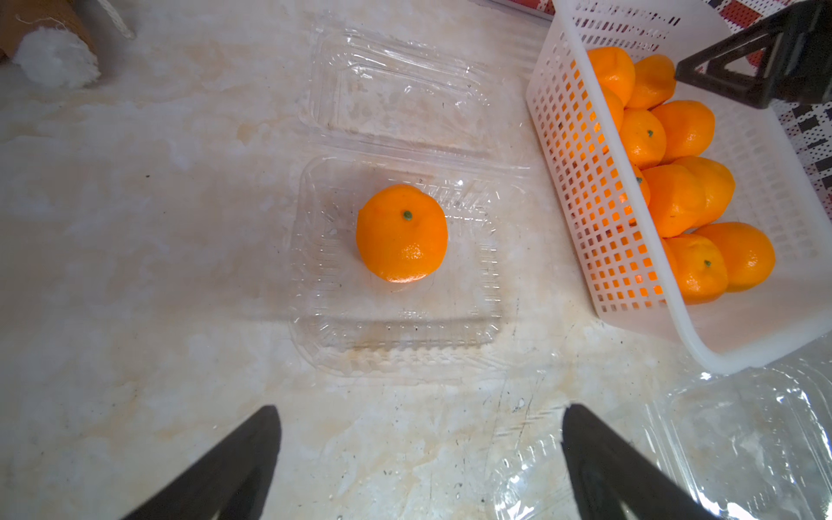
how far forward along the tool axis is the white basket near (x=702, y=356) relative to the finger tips Approximately 0.085 m.
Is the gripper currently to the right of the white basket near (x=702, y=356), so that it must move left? No
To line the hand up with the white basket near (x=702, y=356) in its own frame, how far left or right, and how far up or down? Right: 0.190 m; down: 0.057 m.
